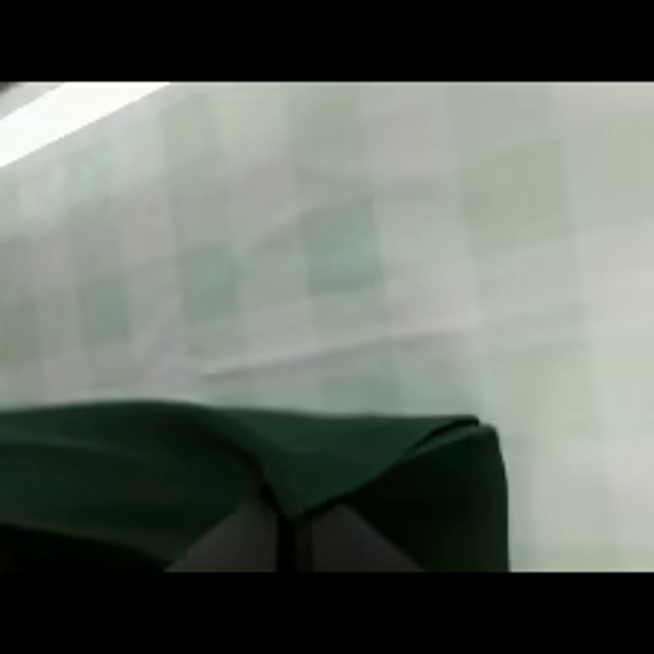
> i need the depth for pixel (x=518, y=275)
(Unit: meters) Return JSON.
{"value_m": 0.277}
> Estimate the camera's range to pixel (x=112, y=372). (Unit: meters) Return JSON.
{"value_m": 0.397}
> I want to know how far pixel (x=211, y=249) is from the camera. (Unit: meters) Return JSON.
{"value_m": 0.358}
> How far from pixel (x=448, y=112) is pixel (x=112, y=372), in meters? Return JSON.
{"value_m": 0.233}
